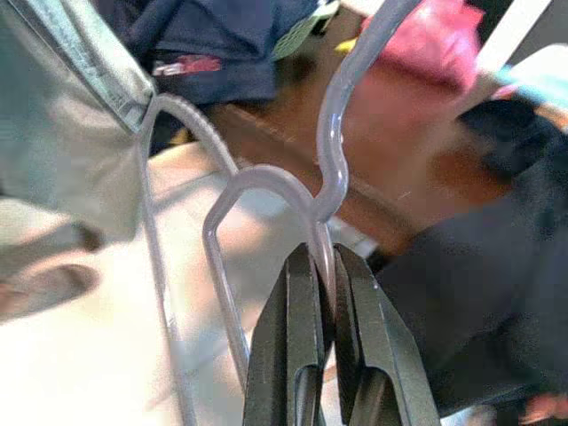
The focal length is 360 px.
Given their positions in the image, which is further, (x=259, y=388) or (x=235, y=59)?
(x=235, y=59)

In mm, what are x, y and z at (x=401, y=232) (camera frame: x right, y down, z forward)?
(124, 26, 379)

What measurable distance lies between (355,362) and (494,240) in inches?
12.73

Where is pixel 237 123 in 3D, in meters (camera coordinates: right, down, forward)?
(-0.055, -0.100, 0.422)

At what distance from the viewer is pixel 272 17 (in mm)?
388

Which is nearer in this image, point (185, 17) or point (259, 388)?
point (259, 388)

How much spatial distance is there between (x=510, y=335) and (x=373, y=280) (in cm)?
29.9

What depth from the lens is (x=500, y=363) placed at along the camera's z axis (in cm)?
31.7

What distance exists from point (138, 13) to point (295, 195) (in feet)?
1.252

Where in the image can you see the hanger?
[265, 176]

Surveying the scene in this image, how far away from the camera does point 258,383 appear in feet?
0.216

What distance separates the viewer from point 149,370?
31.29 inches

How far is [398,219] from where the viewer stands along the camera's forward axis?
1.222 ft

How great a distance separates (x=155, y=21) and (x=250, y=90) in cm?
11.9

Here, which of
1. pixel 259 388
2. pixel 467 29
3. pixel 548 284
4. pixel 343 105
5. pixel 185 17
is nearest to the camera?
pixel 259 388

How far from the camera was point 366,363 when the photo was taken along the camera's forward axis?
0.217 feet

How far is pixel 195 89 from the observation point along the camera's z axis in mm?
398

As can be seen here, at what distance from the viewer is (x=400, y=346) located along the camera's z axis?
71mm
